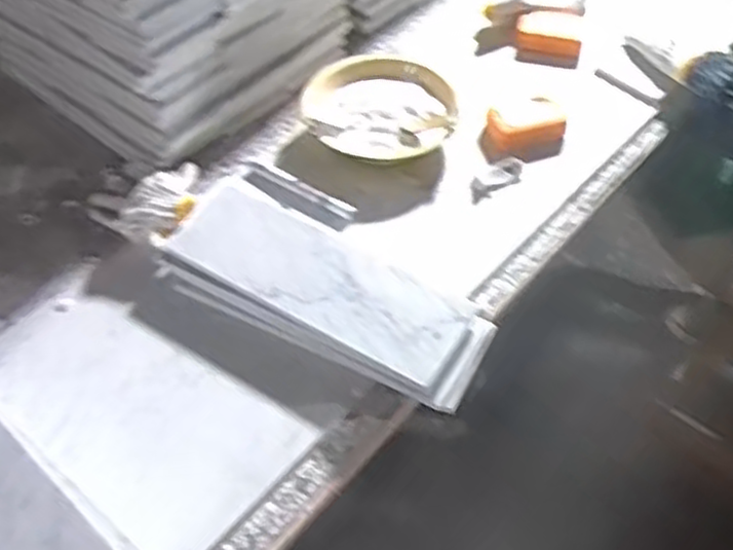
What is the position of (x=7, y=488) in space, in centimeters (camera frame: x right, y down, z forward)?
(-23.2, 13.7, 54.9)

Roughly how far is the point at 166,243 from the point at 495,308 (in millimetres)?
345

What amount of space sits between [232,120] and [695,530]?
4.065 feet

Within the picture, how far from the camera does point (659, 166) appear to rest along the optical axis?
1.081 meters

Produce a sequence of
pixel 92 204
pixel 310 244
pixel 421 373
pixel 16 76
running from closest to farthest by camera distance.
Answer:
pixel 421 373
pixel 310 244
pixel 92 204
pixel 16 76

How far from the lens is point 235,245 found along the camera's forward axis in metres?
0.813

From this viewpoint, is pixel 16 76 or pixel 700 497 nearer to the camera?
pixel 16 76

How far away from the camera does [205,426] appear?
72.6 centimetres

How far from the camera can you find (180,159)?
3.068 ft

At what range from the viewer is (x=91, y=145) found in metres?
1.045

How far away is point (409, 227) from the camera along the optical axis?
0.882 m

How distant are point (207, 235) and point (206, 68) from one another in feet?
0.668

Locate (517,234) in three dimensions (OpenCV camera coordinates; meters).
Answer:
(0.170, -0.045, 0.859)

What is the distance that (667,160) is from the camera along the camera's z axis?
1072 mm

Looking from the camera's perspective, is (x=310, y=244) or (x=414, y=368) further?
(x=310, y=244)

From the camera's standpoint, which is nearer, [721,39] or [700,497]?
[721,39]

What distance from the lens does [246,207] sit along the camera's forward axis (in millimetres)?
829

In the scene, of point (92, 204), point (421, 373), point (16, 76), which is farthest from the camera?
point (16, 76)

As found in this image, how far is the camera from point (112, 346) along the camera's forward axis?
0.778 metres

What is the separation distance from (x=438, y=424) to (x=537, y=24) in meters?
0.762

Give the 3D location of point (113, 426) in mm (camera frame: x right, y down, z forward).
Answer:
(-222, 132, 734)

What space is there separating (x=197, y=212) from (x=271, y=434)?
0.856 ft

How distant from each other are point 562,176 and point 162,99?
0.461 meters
